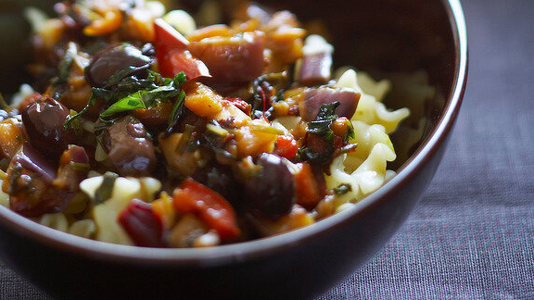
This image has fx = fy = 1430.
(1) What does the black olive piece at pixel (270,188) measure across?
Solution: 1.5 centimetres.
